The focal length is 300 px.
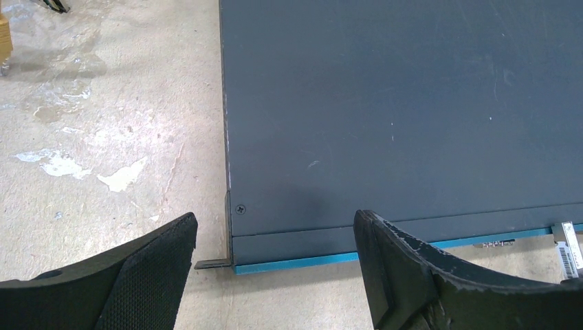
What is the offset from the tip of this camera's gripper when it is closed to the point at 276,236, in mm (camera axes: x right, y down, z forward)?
(-3, 14, 19)

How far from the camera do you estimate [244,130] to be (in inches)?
6.96

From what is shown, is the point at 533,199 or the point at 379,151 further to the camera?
the point at 533,199

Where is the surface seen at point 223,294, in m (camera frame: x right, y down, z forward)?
(-0.047, 0.083, 0.192)

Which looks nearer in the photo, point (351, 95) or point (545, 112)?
point (351, 95)

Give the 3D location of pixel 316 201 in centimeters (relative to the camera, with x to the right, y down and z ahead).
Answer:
(1.2, 2.0, 17.8)

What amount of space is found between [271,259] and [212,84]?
139 millimetres

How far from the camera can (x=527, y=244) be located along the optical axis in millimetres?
265

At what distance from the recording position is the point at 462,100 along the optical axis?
0.227m

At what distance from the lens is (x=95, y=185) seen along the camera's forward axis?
0.618 feet

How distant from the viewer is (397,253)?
9.2cm

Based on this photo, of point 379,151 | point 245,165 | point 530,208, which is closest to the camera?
point 245,165

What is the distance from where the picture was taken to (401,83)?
216 mm

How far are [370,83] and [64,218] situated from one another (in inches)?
8.58

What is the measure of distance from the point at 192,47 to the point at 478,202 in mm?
242

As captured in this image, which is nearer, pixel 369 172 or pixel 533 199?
pixel 369 172

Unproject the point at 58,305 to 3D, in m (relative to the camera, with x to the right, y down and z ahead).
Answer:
(-0.046, 0.027, 0.057)

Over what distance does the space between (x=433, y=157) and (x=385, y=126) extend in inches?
1.64

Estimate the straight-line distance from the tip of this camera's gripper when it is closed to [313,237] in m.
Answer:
0.034

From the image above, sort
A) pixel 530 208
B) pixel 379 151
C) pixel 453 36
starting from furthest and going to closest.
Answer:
pixel 453 36 > pixel 530 208 > pixel 379 151

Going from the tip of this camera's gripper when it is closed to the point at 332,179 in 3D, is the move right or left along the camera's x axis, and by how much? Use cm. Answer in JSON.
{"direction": "right", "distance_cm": 3.1}

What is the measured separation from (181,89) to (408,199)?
17.9 cm

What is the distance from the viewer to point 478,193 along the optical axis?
0.692 feet

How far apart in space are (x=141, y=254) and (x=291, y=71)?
5.73 inches

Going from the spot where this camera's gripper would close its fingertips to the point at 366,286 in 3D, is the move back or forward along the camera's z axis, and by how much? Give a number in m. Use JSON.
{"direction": "back", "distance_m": 0.020}

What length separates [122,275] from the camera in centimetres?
7.8

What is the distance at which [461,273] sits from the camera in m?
0.071
